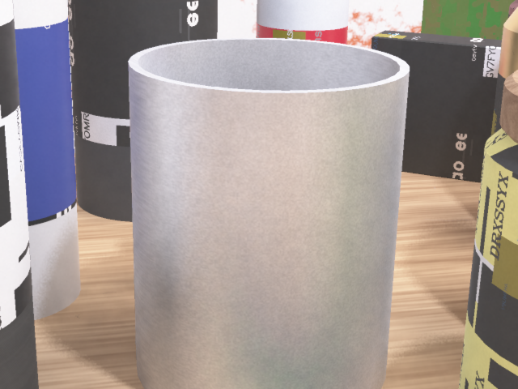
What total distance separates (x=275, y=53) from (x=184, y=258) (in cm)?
9.9

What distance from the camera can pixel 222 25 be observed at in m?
0.913

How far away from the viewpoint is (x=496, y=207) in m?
0.240

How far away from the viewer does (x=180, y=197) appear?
0.273 meters

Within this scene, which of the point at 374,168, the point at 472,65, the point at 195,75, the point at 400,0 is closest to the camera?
the point at 374,168

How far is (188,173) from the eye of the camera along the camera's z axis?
0.268 metres

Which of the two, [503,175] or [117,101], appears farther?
[117,101]

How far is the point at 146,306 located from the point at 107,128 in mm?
169

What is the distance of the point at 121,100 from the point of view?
0.442 metres

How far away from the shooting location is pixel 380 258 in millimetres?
291

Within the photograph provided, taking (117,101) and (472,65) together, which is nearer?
(117,101)

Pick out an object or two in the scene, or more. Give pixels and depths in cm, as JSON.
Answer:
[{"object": "mug", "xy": [265, 212], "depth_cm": 26.5}]

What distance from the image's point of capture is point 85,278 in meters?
0.397

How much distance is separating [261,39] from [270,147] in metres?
0.090

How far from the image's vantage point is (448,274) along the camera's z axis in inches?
16.14

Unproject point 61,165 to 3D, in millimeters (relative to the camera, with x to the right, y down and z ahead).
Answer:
(-77, -11, 352)

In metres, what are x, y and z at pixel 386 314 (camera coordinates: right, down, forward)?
(0.043, 0.040, 0.306)

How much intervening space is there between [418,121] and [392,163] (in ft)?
0.859
